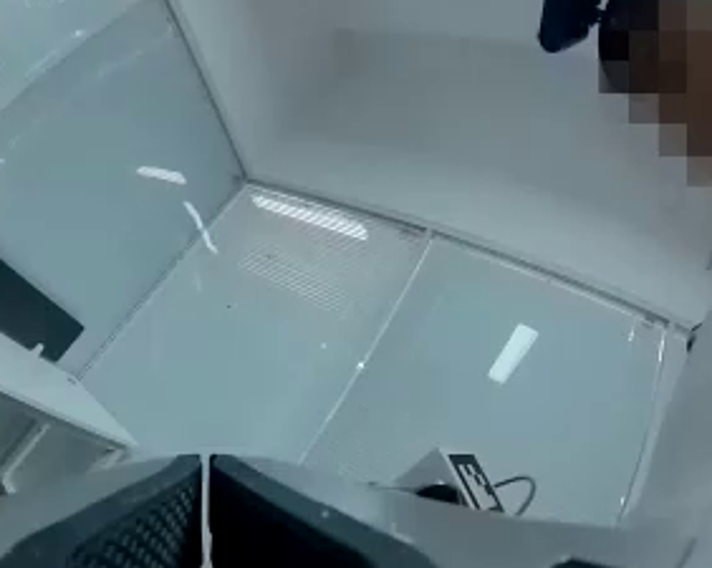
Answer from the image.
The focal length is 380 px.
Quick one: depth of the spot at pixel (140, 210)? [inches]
I'd say 65.0 in.

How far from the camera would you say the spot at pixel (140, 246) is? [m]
The depth is 1.723 m.

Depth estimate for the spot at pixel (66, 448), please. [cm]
It's about 141.9 cm away.

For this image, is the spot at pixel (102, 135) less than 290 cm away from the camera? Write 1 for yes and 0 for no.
1

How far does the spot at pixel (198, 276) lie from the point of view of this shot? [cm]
193.5 cm, roughly.

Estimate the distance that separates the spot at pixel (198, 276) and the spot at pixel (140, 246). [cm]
About 36.2 cm, straight-line.

